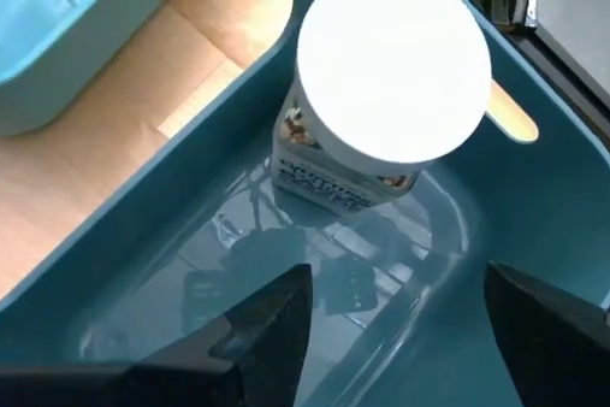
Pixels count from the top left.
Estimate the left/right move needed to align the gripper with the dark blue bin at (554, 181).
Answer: right: 0.065 m
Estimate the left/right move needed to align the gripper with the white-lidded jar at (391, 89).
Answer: left: 0.003 m
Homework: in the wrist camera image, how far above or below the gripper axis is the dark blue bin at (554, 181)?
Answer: up: 0.015 m
